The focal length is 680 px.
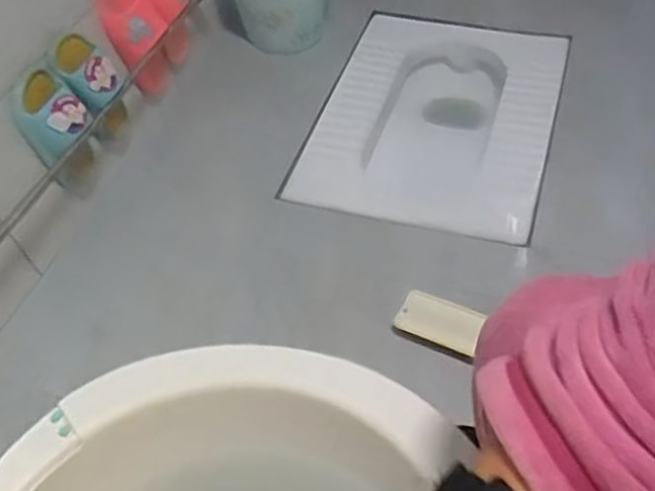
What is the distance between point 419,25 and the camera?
1407mm

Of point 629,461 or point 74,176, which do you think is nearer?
point 629,461

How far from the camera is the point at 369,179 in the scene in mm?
1223

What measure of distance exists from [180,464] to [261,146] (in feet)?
2.265

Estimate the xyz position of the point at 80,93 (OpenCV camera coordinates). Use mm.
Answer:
(-361, -228, 1046)

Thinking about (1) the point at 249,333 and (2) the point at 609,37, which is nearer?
(1) the point at 249,333

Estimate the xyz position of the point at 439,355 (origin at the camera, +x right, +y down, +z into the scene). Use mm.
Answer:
(155, 147, 928)

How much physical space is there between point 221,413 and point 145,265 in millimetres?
432

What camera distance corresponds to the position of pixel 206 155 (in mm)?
1288

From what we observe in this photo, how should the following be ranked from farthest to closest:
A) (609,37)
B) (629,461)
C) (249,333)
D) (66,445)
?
(609,37)
(249,333)
(66,445)
(629,461)

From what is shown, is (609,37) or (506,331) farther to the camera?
(609,37)

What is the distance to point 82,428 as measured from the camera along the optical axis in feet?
2.372

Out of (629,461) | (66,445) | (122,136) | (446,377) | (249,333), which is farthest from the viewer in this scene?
(122,136)

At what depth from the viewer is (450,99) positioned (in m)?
1.392

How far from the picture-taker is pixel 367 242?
1.121 meters

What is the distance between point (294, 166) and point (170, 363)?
52.7 centimetres

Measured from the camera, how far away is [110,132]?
115.7cm

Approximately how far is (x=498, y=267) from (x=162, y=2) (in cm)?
72.4

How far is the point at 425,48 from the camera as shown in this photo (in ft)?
4.551

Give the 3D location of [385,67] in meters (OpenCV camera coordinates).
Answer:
(0.122, -0.365, 1.370)

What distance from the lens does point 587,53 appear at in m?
1.455

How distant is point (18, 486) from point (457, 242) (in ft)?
2.151

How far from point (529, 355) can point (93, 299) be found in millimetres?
833
